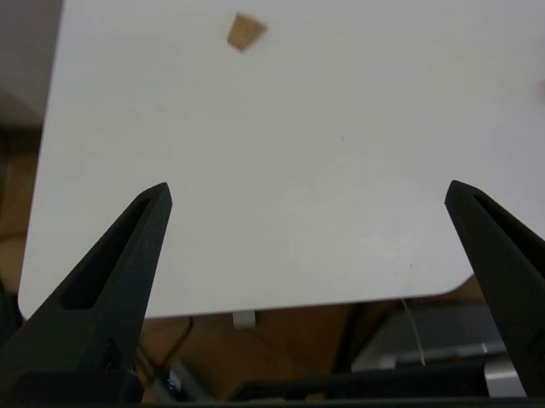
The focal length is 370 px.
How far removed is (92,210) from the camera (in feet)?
1.212

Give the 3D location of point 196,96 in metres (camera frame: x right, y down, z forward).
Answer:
(-0.084, -0.119, 0.409)

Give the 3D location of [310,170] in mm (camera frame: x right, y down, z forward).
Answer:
(39, -34, 373)

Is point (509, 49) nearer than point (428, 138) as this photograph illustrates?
No

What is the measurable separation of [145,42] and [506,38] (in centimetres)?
42.5

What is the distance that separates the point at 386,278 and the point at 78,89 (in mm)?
387

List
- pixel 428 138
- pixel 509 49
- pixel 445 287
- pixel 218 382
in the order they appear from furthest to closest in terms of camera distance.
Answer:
pixel 218 382
pixel 509 49
pixel 428 138
pixel 445 287

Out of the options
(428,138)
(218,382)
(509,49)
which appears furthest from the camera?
(218,382)

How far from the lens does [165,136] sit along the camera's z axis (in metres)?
0.393

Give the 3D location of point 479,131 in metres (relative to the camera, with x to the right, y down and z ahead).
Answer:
(0.221, -0.078, 0.380)

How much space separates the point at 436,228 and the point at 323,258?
0.374 feet

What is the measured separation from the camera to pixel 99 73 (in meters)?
0.424

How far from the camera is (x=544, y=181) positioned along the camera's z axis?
0.358 metres

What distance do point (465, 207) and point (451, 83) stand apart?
0.348 m

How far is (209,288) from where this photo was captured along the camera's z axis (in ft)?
1.111

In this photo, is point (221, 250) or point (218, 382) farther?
point (218, 382)

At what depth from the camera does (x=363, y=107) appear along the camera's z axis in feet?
1.297

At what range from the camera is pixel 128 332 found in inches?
3.34

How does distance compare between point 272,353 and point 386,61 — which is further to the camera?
point 272,353

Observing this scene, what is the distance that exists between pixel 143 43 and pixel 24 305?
1.010 feet

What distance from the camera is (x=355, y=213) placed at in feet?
1.169

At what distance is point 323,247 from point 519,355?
0.861 feet

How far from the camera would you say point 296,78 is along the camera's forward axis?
0.411m
